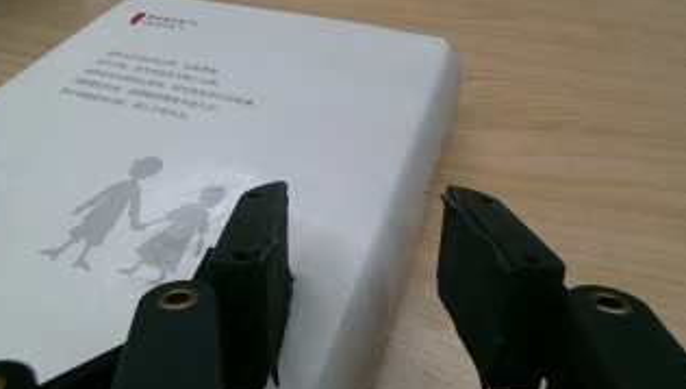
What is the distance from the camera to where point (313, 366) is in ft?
0.315

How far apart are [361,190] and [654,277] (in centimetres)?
10.5

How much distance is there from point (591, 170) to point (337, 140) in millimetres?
111

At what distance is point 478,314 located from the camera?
0.081 meters

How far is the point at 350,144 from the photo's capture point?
0.141 metres

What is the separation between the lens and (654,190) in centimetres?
18.3

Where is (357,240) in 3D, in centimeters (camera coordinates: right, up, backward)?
(0.3, -1.1, -11.7)

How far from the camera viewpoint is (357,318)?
106mm

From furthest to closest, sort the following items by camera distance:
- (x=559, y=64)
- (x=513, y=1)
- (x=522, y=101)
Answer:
(x=513, y=1)
(x=559, y=64)
(x=522, y=101)

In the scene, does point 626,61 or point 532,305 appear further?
point 626,61

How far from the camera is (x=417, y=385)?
0.130m

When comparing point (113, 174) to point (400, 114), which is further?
point (400, 114)

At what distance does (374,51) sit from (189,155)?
80 mm

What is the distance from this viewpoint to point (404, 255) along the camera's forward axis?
13.5 centimetres

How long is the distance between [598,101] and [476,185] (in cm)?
8.6

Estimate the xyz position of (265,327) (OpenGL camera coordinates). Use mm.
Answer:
(-12, -20, -71)

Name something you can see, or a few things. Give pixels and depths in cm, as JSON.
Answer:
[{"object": "white book", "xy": [137, 198], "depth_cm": 12.5}]

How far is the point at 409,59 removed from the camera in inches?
6.77
